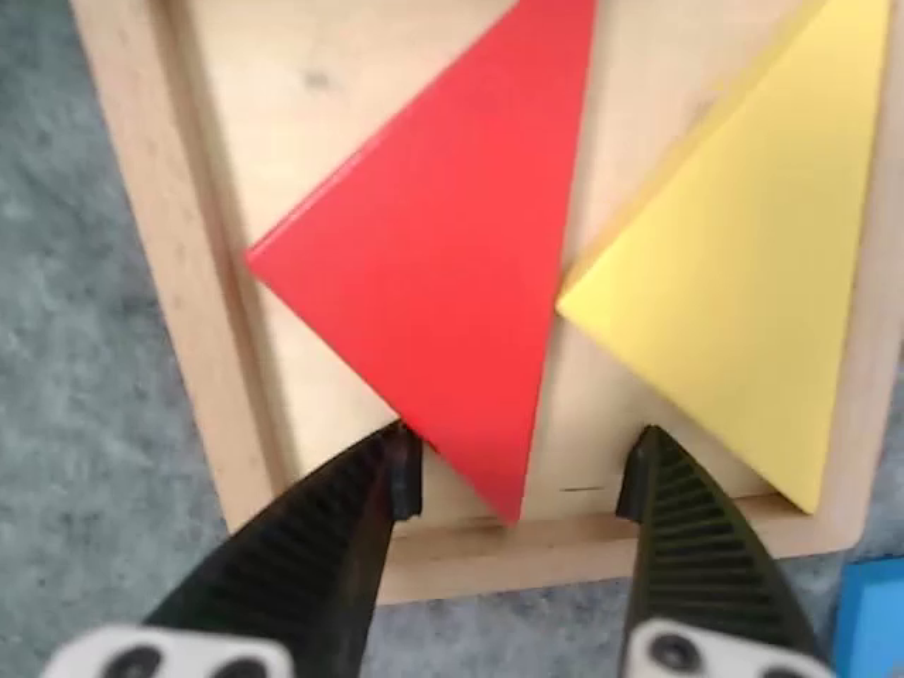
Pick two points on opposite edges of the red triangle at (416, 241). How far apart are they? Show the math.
Actual span ≈ 4.8 cm
Edge pixels: (280, 222), (557, 261)
Apparent span = √((557 − 280)² + (261 − 222)²) = 280 px
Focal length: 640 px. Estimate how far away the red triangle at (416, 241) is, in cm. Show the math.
Depth = focal length × actual span ÷ apparent span = 640 × 4.8 ÷ 280 = 11.0 cm
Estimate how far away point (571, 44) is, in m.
0.10
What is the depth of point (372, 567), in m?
0.10
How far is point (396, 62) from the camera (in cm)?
10.5
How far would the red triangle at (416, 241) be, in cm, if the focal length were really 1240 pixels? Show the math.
Depth = focal length × actual span ÷ apparent span = 1240 × 4.8 ÷ 280 = 21.3 cm
